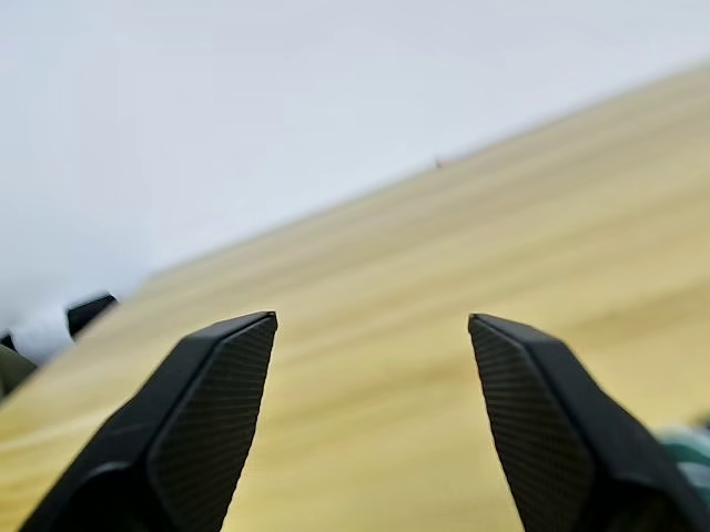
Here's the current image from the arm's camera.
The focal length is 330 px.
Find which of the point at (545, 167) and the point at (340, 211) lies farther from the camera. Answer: The point at (340, 211) lies farther out.
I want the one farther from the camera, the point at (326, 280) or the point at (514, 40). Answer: The point at (514, 40) is further.
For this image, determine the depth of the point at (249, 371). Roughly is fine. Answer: The point at (249, 371) sits about 0.08 m away.
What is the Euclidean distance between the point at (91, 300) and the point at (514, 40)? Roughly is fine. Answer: About 0.95 m.
